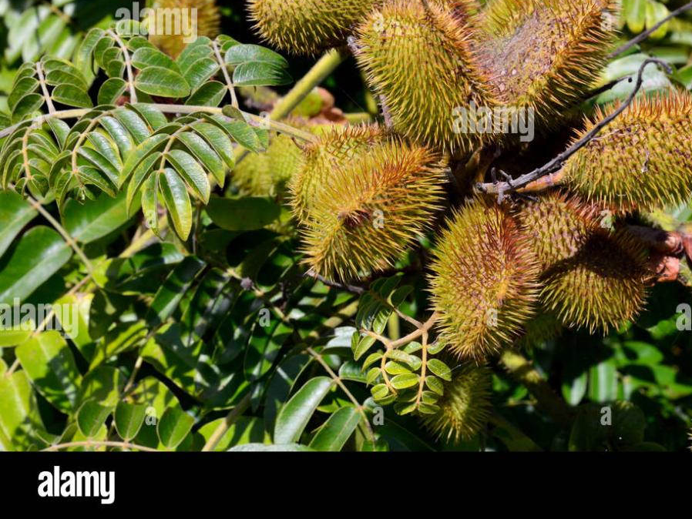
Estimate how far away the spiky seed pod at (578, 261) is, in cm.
58.6
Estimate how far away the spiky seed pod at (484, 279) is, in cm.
56.7
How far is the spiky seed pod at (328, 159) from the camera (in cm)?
58.7
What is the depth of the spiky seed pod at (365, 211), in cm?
57.0
